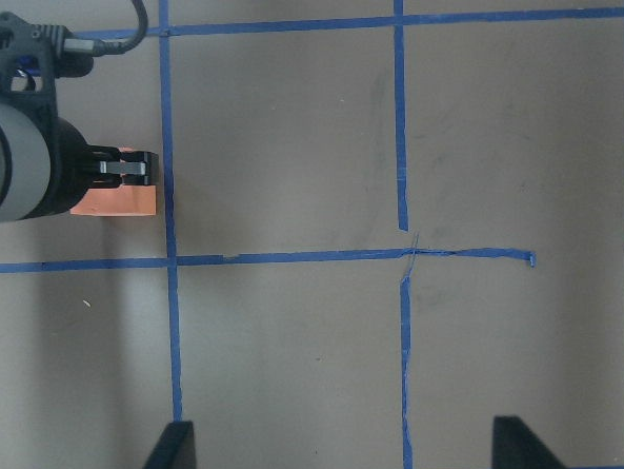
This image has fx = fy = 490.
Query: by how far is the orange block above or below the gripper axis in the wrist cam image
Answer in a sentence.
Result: Nudge it 7.6 centimeters up.
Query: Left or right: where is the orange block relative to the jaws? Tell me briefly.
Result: The orange block? left.
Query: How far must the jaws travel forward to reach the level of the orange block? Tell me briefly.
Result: Roughly 29.8 centimeters ahead of the tips.
